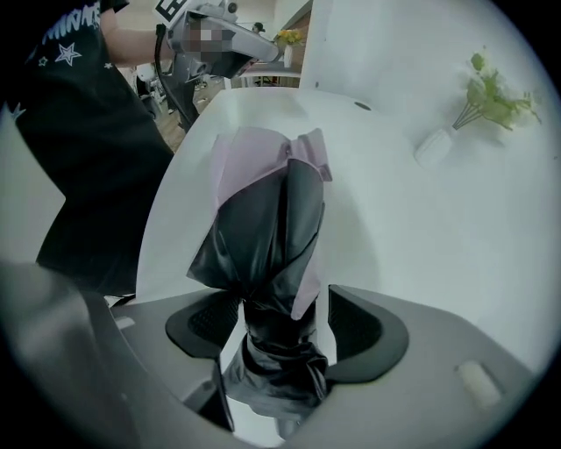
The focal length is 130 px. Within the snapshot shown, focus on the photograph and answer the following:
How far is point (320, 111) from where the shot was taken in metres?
0.271

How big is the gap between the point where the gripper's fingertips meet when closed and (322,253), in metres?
0.057

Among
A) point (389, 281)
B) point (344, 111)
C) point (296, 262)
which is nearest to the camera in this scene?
point (296, 262)

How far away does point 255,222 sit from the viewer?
0.083m

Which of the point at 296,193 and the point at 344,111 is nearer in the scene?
the point at 296,193

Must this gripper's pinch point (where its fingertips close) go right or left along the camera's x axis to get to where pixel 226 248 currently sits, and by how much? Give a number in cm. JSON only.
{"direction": "left", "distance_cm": 2.9}

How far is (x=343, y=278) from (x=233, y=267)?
104mm

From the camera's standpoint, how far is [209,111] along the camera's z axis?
26.0cm

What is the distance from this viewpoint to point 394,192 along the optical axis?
0.560 feet

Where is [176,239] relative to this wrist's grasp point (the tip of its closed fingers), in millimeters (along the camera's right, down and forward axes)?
(-113, -33, 21)

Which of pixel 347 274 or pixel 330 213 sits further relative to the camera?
pixel 330 213

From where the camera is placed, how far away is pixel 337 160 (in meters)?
0.189

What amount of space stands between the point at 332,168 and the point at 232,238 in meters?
0.170

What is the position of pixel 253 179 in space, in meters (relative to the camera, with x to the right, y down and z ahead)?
(-0.019, -0.030, 0.088)

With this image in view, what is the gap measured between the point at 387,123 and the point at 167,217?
603 mm

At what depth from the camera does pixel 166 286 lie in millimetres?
107

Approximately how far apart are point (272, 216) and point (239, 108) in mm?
349

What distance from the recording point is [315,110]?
271 mm

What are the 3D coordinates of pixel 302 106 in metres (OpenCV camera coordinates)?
(0.056, -0.303, 0.279)

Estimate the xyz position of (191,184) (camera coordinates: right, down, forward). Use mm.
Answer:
(-124, -52, 159)

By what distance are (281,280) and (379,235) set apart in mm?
136

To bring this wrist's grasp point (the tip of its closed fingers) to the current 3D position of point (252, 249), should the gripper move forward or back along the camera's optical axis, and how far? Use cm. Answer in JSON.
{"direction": "back", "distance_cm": 2.6}

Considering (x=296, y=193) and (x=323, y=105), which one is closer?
(x=296, y=193)

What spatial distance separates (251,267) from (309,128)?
270 mm

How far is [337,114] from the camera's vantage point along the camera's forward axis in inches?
10.81

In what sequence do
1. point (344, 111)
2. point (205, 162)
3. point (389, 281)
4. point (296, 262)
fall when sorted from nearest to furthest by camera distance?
1. point (296, 262)
2. point (389, 281)
3. point (205, 162)
4. point (344, 111)

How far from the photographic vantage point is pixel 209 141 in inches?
7.87
